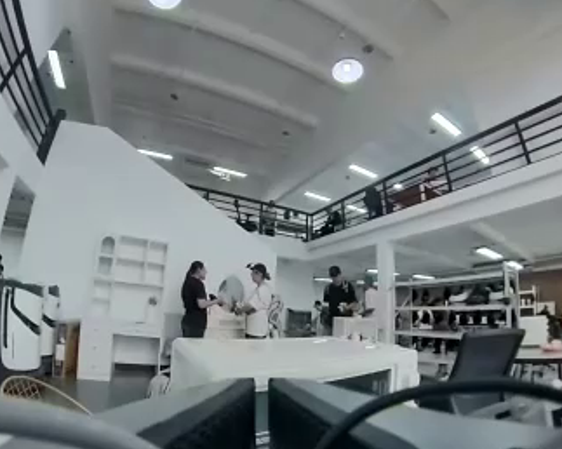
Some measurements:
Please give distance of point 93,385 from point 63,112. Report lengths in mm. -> around 4171 mm
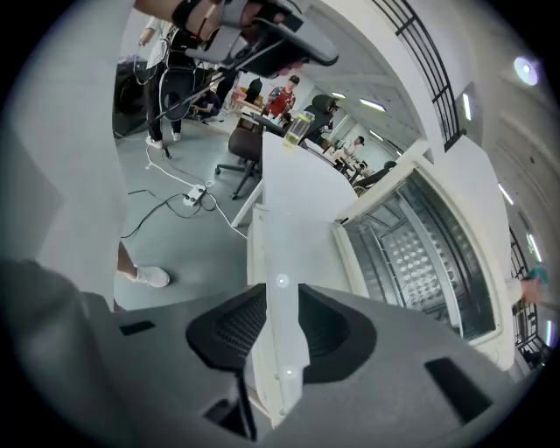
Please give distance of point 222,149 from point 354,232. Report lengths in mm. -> around 1922 mm
